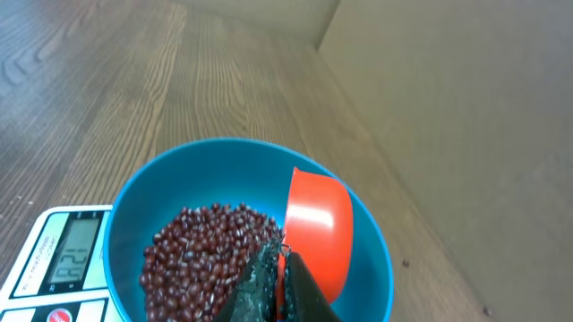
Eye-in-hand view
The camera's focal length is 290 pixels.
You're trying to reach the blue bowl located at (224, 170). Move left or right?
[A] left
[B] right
A
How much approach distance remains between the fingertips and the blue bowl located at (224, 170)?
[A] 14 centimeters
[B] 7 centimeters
A
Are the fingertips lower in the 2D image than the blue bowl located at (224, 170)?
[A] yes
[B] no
A
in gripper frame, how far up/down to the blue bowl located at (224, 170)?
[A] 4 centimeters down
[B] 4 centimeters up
A
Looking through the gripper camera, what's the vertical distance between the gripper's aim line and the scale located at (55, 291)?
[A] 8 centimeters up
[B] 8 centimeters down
B
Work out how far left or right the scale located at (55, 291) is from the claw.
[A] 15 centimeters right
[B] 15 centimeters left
B
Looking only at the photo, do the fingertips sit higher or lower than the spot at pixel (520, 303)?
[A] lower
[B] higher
B
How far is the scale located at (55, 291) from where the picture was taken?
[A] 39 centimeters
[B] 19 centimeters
B
